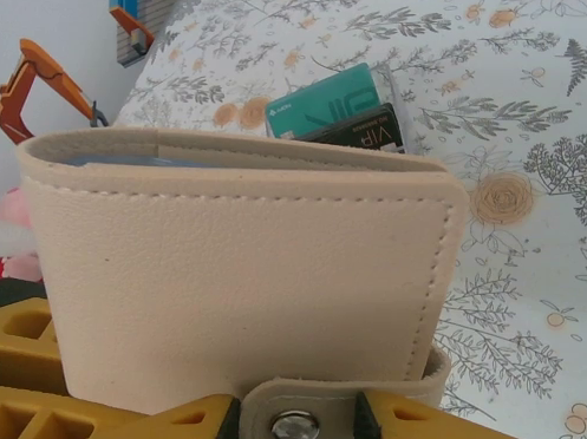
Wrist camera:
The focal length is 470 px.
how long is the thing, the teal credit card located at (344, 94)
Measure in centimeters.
~8.5 cm.

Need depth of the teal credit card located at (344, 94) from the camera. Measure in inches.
~13.4 in.

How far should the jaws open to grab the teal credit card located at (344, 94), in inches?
~1.3 in.

